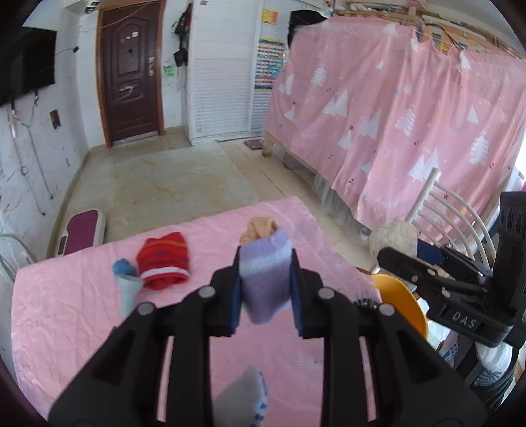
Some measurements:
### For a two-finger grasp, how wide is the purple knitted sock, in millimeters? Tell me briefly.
To fit around the purple knitted sock, the fingers should spread 24 mm.

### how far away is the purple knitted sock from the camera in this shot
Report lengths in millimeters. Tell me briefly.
The purple knitted sock sits 88 mm from the camera.

